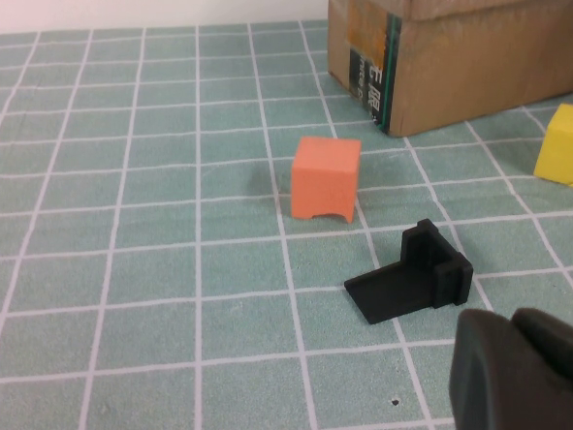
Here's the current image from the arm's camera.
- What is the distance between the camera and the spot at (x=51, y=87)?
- 19.0 in from the camera.
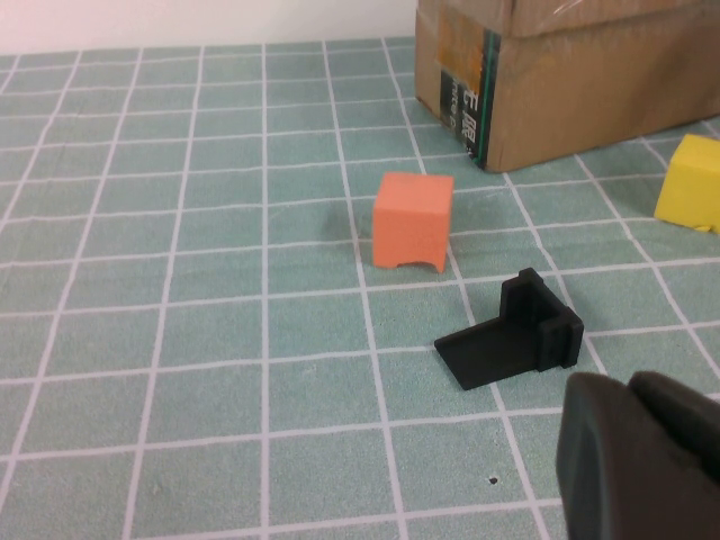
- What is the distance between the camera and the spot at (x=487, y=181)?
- 16.0 in from the camera.
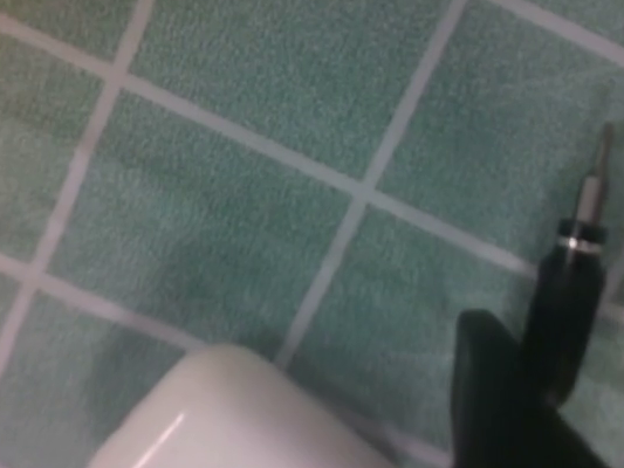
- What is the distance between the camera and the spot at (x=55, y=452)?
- 5.8 in from the camera.
